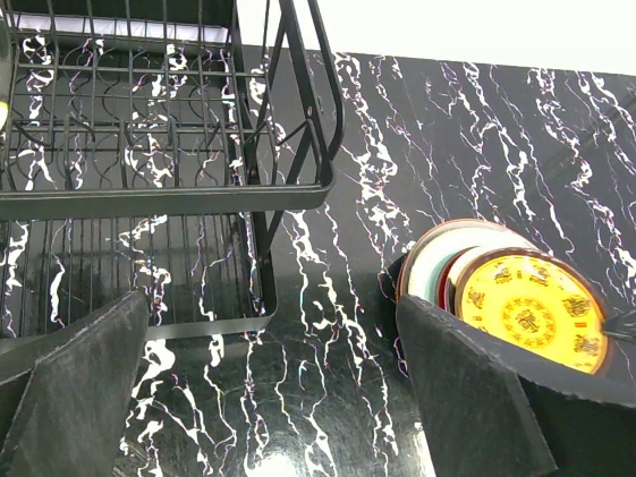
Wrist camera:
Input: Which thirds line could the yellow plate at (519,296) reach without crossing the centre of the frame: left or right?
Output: Right.
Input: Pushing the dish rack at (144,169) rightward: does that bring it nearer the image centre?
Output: Yes.
